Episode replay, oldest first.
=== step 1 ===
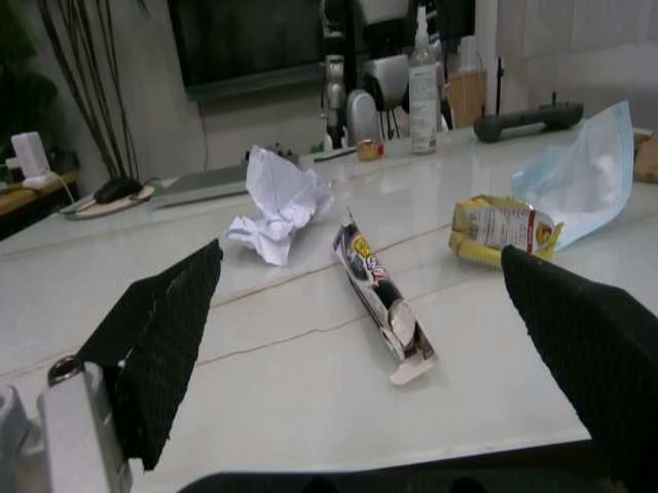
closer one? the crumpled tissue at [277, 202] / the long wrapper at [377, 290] The long wrapper.
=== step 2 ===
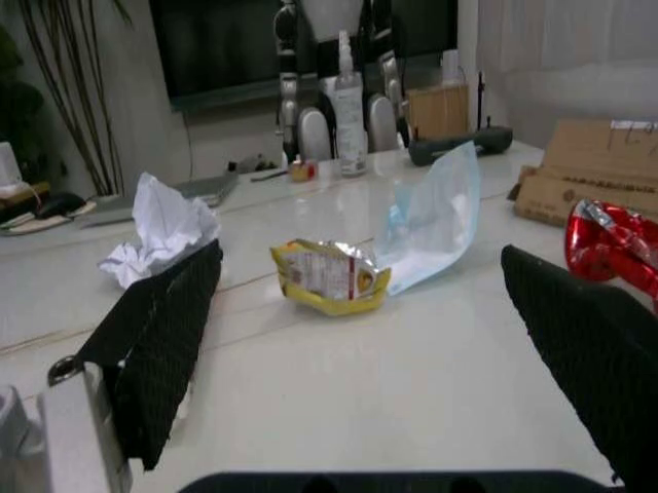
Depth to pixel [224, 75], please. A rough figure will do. 2.25 m.
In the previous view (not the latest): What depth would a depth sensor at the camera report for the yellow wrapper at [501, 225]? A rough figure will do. 0.30 m.
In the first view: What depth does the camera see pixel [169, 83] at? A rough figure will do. 2.39 m.
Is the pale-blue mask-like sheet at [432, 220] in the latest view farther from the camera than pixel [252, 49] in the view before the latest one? Nope.
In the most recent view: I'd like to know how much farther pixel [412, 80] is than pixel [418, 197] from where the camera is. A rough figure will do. 1.93 m.
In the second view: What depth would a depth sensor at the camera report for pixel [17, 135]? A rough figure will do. 2.23 m.
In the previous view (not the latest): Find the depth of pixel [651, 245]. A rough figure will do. 0.31 m.
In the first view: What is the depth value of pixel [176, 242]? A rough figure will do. 0.51 m.
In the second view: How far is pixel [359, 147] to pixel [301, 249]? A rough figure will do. 0.43 m.
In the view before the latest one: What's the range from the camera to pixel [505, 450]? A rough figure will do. 0.18 m.
